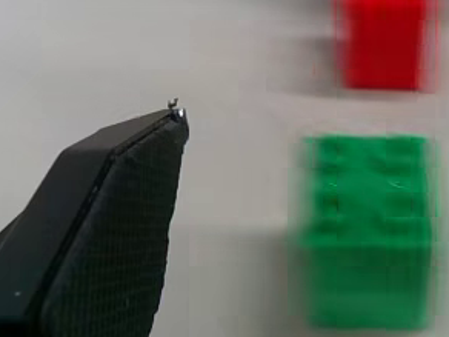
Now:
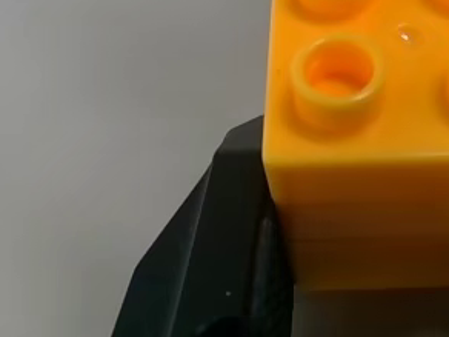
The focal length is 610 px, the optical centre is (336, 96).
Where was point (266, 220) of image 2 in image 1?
on the gripper
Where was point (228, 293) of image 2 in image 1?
on the gripper
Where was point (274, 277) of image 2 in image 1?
on the gripper
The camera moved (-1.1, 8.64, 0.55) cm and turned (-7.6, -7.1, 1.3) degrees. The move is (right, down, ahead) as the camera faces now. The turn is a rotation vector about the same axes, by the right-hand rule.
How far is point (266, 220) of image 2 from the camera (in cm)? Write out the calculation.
In image 1: it moves with the camera, so can't triangulate
Depth by eye ≈ 6.5 cm
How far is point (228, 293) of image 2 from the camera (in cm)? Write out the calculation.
In image 1: it moves with the camera, so can't triangulate
Depth by eye ≈ 5.8 cm
